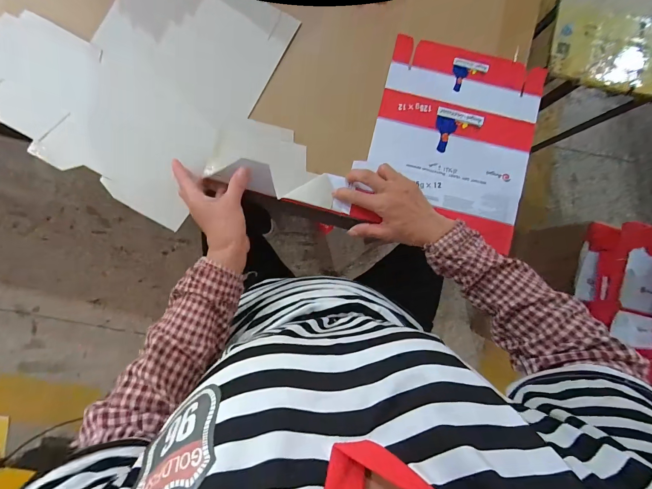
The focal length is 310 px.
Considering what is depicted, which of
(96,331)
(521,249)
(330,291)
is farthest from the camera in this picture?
(96,331)

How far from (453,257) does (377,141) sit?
0.681 feet

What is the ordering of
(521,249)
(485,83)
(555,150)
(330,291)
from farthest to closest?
(555,150), (521,249), (485,83), (330,291)

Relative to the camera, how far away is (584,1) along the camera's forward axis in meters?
0.670

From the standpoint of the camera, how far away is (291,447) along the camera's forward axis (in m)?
0.164

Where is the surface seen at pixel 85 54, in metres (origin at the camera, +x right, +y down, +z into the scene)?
(-0.363, -0.287, 0.463)

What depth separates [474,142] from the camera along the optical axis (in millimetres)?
463

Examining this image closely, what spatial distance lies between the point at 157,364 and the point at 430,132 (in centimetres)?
46.7

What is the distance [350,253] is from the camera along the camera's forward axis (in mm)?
1162

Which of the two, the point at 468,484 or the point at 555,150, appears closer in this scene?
the point at 468,484

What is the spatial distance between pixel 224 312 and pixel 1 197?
4.601 feet

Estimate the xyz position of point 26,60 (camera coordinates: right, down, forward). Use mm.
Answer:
(-452, -277, 462)

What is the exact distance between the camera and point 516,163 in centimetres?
46.1

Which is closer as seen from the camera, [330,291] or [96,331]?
[330,291]

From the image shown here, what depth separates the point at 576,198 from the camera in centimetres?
118.1

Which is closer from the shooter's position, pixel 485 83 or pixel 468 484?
pixel 468 484

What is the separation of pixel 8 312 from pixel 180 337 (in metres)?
1.364

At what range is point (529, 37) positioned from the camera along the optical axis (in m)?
0.472

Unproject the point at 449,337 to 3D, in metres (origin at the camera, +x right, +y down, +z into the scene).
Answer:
(0.469, 0.352, 1.164)

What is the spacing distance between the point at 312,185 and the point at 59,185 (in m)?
1.219

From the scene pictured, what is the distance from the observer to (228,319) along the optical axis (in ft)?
1.203

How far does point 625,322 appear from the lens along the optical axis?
2.017ft

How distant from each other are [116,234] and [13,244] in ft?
1.334
